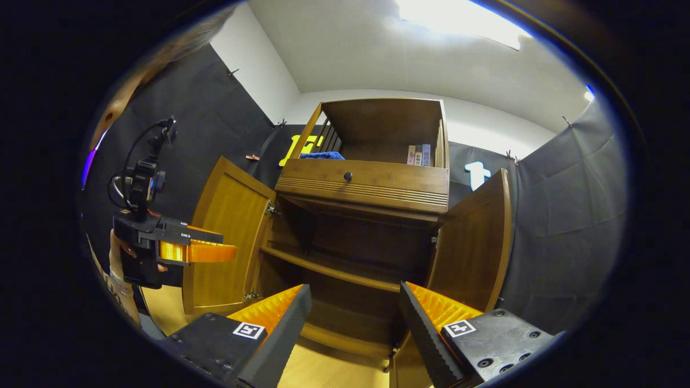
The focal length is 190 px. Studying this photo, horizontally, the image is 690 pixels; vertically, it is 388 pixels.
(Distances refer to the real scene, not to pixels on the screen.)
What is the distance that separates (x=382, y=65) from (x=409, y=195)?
2266 mm

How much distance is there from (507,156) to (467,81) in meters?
1.391

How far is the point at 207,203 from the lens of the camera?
1.273 feet

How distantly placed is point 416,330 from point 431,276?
1.172 ft

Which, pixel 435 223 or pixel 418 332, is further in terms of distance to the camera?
pixel 435 223

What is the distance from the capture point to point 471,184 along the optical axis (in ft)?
3.187

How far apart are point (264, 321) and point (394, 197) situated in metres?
0.457

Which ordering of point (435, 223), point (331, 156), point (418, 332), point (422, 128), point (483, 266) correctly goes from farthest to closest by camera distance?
1. point (422, 128)
2. point (331, 156)
3. point (435, 223)
4. point (483, 266)
5. point (418, 332)

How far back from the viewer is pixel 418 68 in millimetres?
1632

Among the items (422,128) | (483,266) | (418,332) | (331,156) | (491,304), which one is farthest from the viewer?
(422,128)

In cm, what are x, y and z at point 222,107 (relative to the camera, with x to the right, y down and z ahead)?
(-83.0, -66.6, 90.8)

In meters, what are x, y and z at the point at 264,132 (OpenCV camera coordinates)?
(-0.674, -0.585, 1.368)

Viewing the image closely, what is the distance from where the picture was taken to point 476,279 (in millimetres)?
166

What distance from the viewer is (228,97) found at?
36.54 inches

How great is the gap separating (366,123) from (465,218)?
2.825 feet

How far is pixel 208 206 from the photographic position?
0.392m

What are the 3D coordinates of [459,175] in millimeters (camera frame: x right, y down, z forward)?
(732, -143, 1024)

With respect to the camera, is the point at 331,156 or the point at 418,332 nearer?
the point at 418,332

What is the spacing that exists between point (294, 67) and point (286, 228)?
2662mm

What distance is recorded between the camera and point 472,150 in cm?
110.4

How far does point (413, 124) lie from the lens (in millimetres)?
855

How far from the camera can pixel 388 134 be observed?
0.998m

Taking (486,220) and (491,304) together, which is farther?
(486,220)
